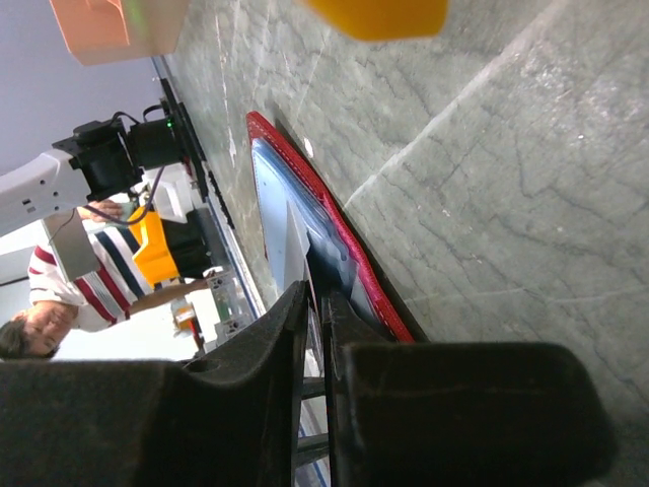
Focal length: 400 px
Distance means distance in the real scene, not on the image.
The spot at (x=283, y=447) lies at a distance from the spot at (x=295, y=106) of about 11.0 centimetres.
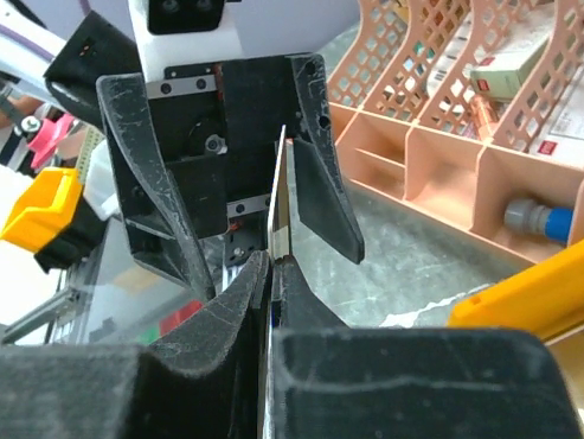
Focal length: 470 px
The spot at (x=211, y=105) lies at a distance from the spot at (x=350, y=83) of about 35.8 centimetres.
